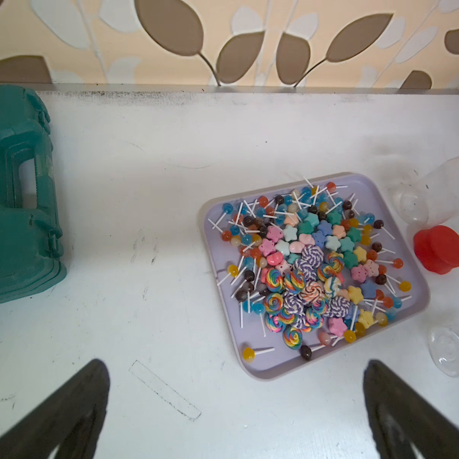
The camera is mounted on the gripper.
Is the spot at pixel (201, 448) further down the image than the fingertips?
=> Yes
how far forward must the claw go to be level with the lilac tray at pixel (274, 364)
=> About 15 cm
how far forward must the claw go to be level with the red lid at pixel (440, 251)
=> About 28 cm
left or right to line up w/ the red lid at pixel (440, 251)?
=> Right
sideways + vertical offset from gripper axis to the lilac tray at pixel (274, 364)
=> 5 cm right, then 19 cm down
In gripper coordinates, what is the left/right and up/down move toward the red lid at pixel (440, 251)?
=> 32 cm right, then 12 cm down
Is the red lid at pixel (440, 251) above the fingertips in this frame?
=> Yes
